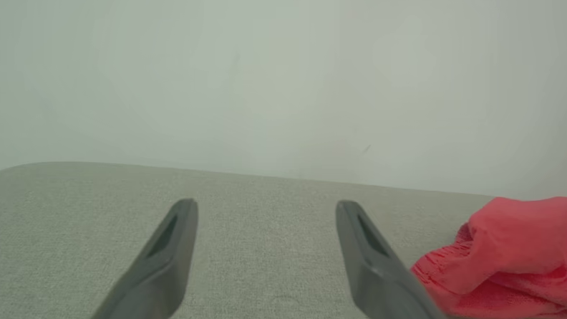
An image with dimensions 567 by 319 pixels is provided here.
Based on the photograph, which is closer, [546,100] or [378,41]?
[378,41]

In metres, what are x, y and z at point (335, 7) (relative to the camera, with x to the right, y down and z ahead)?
(0.083, -0.246, 0.599)

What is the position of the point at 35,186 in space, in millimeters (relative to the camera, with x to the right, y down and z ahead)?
(-289, 30, 377)

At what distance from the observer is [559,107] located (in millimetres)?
712

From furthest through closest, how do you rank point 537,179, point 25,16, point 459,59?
point 537,179 > point 459,59 > point 25,16

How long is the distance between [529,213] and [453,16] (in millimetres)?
456

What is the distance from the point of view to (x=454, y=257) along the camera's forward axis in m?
0.248

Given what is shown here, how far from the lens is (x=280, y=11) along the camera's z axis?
0.591 metres

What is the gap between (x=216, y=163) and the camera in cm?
66.3

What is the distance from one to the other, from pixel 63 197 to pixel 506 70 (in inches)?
29.38

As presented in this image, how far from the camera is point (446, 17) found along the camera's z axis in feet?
2.060

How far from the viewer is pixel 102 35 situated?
566 millimetres

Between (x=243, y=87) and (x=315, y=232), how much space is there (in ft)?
1.161

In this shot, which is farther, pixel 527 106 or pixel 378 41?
pixel 527 106

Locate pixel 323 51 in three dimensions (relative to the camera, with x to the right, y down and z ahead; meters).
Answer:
(0.067, -0.183, 0.620)

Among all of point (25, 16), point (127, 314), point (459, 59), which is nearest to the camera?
point (127, 314)

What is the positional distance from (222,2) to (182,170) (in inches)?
11.44

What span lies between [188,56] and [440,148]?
506mm

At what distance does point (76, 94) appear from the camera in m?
0.589

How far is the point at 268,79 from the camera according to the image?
0.624 metres

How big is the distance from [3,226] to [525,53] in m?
0.828

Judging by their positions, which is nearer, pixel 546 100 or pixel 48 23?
pixel 48 23

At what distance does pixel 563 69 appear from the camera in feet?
2.252
